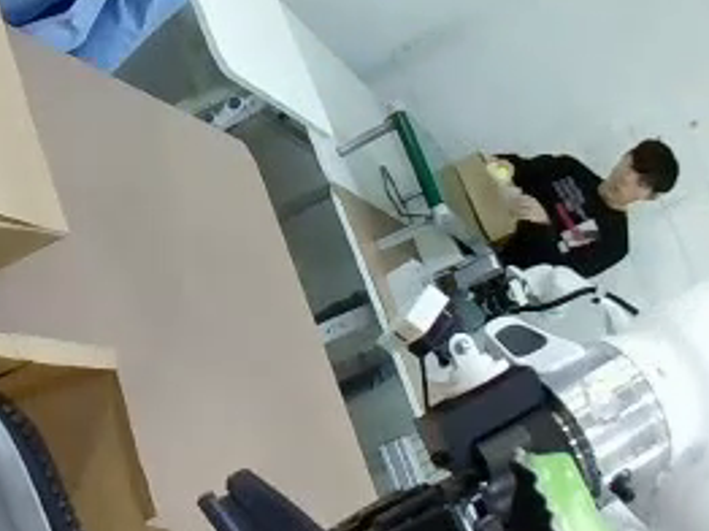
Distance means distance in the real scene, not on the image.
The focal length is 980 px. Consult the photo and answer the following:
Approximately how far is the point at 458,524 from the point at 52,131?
52.2 cm

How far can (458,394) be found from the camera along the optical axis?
0.548 meters

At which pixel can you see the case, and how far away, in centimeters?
[9, 529], 43.9 centimeters

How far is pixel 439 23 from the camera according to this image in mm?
3757

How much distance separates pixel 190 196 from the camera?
1.052 m

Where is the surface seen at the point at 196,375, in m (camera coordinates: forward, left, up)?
(0.892, 0.144, -0.101)

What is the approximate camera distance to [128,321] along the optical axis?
80.4 centimetres

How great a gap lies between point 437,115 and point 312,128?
76.34 inches

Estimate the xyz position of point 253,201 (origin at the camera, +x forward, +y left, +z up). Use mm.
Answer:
(1245, 128, 81)

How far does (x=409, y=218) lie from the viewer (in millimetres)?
2519

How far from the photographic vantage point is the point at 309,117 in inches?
75.78

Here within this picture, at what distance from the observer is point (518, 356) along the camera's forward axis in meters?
0.562

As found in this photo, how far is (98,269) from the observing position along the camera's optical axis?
0.793 metres

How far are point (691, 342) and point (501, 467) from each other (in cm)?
13.9

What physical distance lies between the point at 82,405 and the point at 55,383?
0.023 metres
